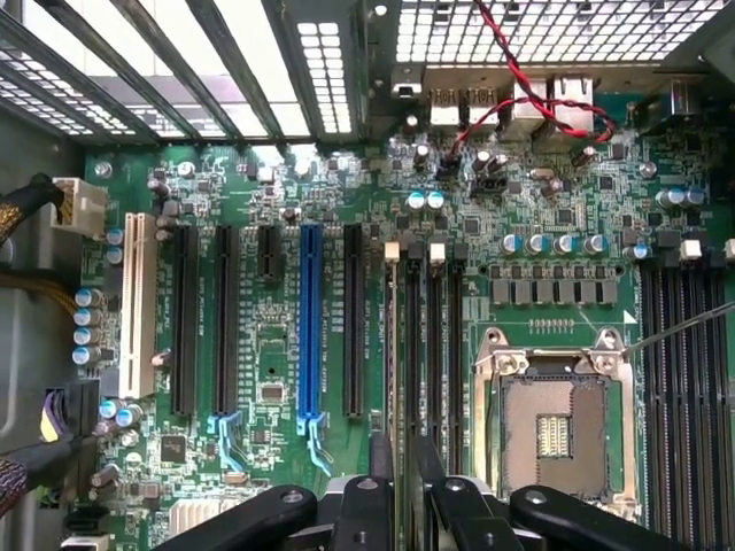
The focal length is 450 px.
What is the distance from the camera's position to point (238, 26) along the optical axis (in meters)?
0.135

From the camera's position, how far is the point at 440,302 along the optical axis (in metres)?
0.218

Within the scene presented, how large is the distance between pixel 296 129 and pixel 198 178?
57 millimetres

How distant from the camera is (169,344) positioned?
219 millimetres

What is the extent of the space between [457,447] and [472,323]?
0.194 ft

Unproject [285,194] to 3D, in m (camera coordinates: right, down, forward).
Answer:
(-0.040, -0.043, 0.225)

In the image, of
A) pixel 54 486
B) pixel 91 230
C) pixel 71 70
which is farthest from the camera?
pixel 91 230

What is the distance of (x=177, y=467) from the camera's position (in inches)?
8.52

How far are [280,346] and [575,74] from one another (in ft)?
0.594

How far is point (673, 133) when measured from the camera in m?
0.223

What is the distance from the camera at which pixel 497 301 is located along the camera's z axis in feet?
0.709

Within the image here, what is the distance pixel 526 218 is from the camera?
22.2cm

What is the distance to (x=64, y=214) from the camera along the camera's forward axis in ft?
0.642

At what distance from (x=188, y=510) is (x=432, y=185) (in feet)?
0.632

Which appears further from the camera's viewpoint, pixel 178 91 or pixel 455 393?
pixel 455 393

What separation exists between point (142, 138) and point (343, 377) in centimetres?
15.1

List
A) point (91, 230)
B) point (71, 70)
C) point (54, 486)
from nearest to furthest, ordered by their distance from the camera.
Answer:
point (71, 70), point (54, 486), point (91, 230)

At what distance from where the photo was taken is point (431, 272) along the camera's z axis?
21.1 cm

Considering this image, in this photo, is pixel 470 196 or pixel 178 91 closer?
pixel 178 91

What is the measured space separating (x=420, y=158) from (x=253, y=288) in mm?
103

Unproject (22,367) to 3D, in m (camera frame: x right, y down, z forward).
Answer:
(-0.151, 0.038, 0.196)

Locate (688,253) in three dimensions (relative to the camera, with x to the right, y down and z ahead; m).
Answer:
(0.144, -0.012, 0.200)
